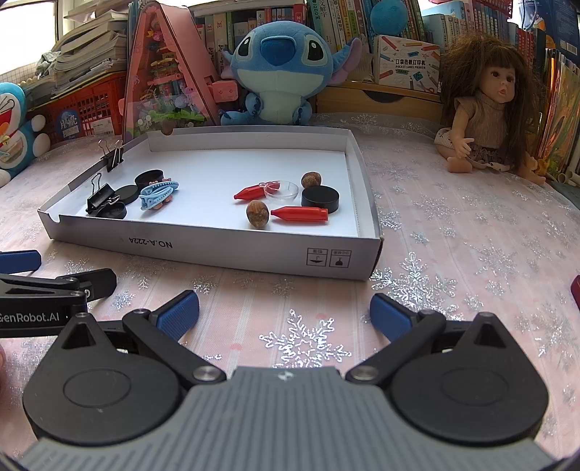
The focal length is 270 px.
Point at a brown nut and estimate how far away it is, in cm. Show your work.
Position in the image: (256, 211)
Edges: (246, 207), (268, 220)
Span in the image = sqrt((268 - 246)^2 + (220 - 207)^2) = 26 px
Actual span: about 1.9 cm
Distance from the camera = focal length * actual span / span in the image = 270 * 1.9 / 26 = 19.7 cm
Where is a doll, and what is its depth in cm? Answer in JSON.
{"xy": [488, 84], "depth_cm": 27.2}
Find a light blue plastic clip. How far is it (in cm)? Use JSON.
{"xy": [152, 195], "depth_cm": 22.9}
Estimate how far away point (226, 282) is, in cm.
16.7
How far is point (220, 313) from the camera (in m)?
0.150
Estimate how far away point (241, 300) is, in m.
0.157
